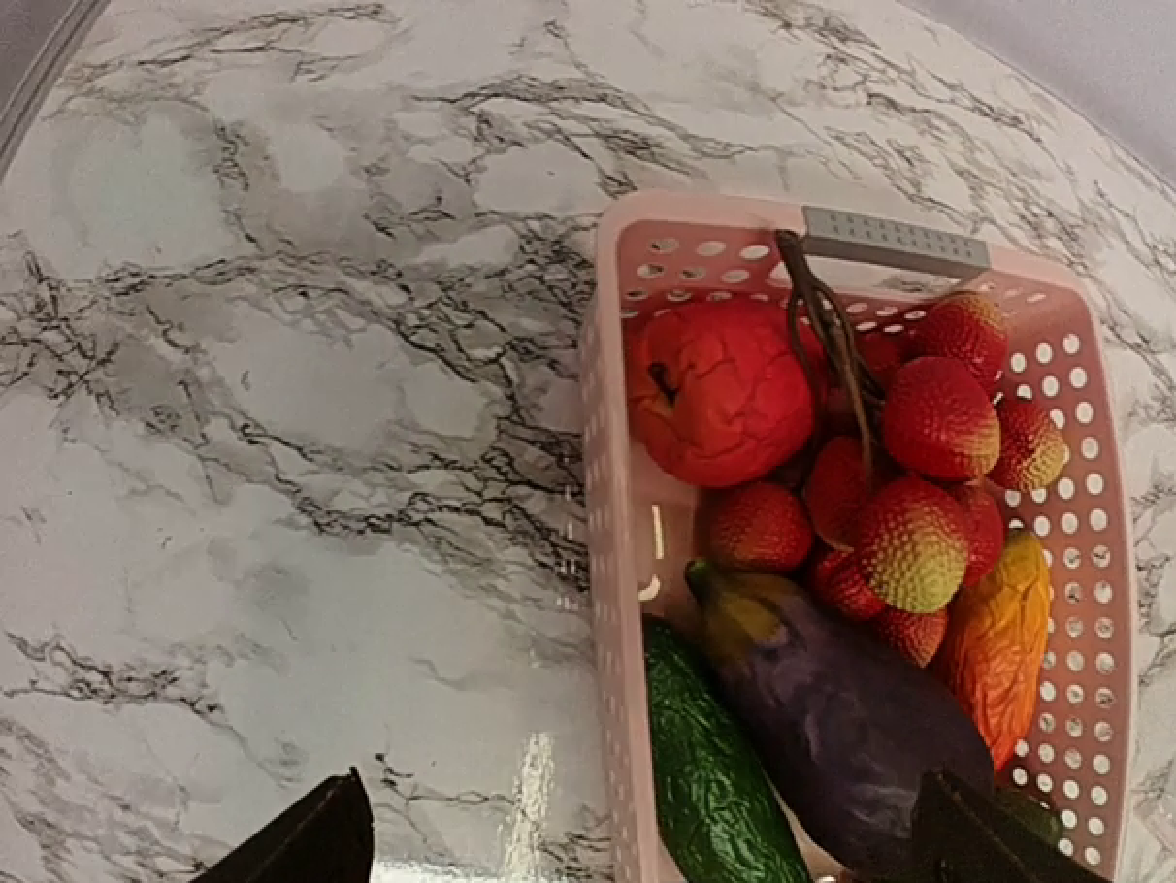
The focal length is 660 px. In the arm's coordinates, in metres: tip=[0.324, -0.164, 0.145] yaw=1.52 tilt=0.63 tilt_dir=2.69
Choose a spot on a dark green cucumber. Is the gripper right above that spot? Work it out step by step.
Dark green cucumber: pixel (726, 835)
Going straight down, the gripper lands at: (534, 682)
Gap right in the picture ≈ 0.058 m
Gap up in the picture ≈ -0.051 m
Picture right, in the arm's axes = (cos(yaw), sin(yaw)) = (cos(1.52), sin(1.52)) = (0.051, 0.999)
Picture up, in the arm's axes = (-sin(yaw), cos(yaw)) = (-0.999, 0.051)
Move = gap right × picture right + gap up × picture up = 0.058 × (0.051, 0.999) + (-0.051) × (-0.999, 0.051) = (0.054, 0.055) m
New position = tip + move = (0.324, -0.164) + (0.054, 0.055) = (0.378, -0.109) m
Distance to move = √(0.054² + 0.055²) = 0.077 m
Lined up (within 0.02 m)? 0.077 ≥ 0.02, so no
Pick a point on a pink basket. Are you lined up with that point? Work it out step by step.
Pink basket: pixel (666, 247)
Going straight down, the gripper lands at: (534, 682)
Gap right in the picture ≈ 0.030 m
Gap up in the picture ≈ 0.134 m
Picture right, in the arm's axes = (cos(yaw), sin(yaw)) = (cos(1.52), sin(1.52)) = (0.051, 0.999)
Picture up, in the arm's axes = (-sin(yaw), cos(yaw)) = (-0.999, 0.051)
Move = gap right × picture right + gap up × picture up = 0.030 × (0.051, 0.999) + 0.134 × (-0.999, 0.051) = (-0.132, 0.037) m
New position = tip + move = (0.324, -0.164) + (-0.132, 0.037) = (0.192, -0.127) m
Distance to move = √((-0.132)² + 0.037²) = 0.137 m
Lined up (within 0.02 m)? 0.137 ≥ 0.02, so no
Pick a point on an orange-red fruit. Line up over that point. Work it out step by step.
Orange-red fruit: pixel (938, 425)
Going straight down, the gripper lands at: (534, 682)
Gap right in the picture ≈ 0.104 m
Gap up in the picture ≈ 0.078 m
Picture right, in the arm's axes = (cos(yaw), sin(yaw)) = (cos(1.52), sin(1.52)) = (0.051, 0.999)
Picture up, in the arm's axes = (-sin(yaw), cos(yaw)) = (-0.999, 0.051)
Move = gap right × picture right + gap up × picture up = 0.104 × (0.051, 0.999) + 0.078 × (-0.999, 0.051) = (-0.073, 0.108) m
New position = tip + move = (0.324, -0.164) + (-0.073, 0.108) = (0.251, -0.056) m
Distance to move = √((-0.073)² + 0.108²) = 0.130 m
Lined up to begin with (within 0.02 m)? 0.130 ≥ 0.02, so no
